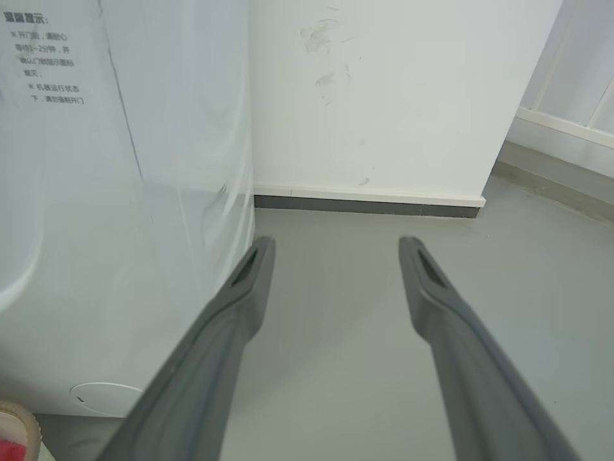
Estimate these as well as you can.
[request] Say whether the spot at pixel (x=224, y=101) sits closer to the lens than the spot at pixel (x=384, y=162) does. Return JSON.
[reply] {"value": true}
[request] Who's closer to the camera, the baseboard at (x=366, y=205) or the spot at pixel (x=220, y=151)? Return JSON.
[reply] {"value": "spot at pixel (x=220, y=151)"}
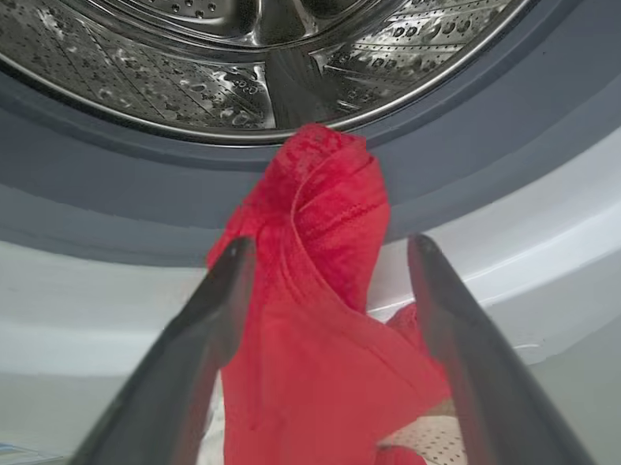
[request] Say whether the spot at pixel (x=595, y=119) sits closer to the lens than the spot at pixel (x=603, y=396) does. Return JSON.
[reply] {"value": true}
[request] Who's closer to the camera, the spot at pixel (x=548, y=25) or the spot at pixel (x=474, y=72)? Return JSON.
[reply] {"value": "spot at pixel (x=548, y=25)"}
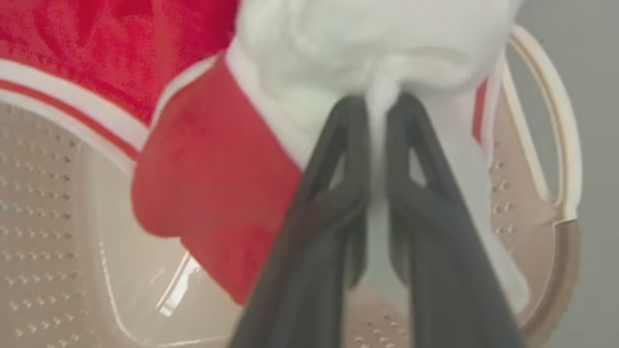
[request] Say whether the spot at pixel (x=96, y=314) sits closer to the lens than the spot at pixel (x=561, y=242) does. Return JSON.
[reply] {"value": false}
[request] Who's closer to the camera, the spot at pixel (x=521, y=200) or the spot at pixel (x=610, y=19)? Return JSON.
[reply] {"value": "spot at pixel (x=521, y=200)"}
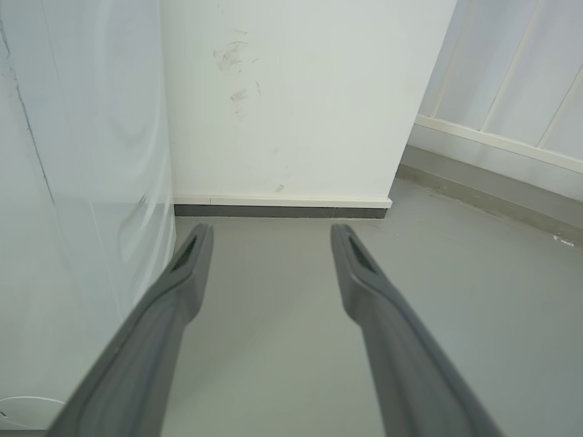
[request] Say whether the white railing at (x=531, y=150) sits closer to the lens than the white wall at (x=276, y=90) does. Return JSON.
[reply] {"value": false}
[request] Who's closer to the camera, the spot at pixel (x=48, y=227) or the dark baseboard at (x=280, y=210)? Return JSON.
[reply] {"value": "spot at pixel (x=48, y=227)"}
